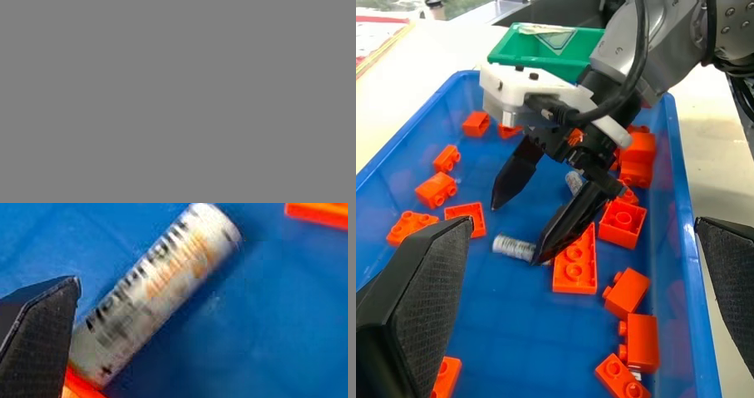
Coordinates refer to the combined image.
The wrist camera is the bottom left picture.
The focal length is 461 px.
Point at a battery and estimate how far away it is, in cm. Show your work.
Location: (155, 292)
Opposite edges: (76, 370), (225, 213)
Apparent size = sqrt((225 - 76)^2 + (370 - 213)^2) = 216 px
Real size: about 5.1 cm
Distance from the camera = focal length * real size / apparent size = 461 * 5.1 / 216 = 10.9 cm
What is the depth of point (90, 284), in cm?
12.6
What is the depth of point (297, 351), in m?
0.112
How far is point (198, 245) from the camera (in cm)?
10.8
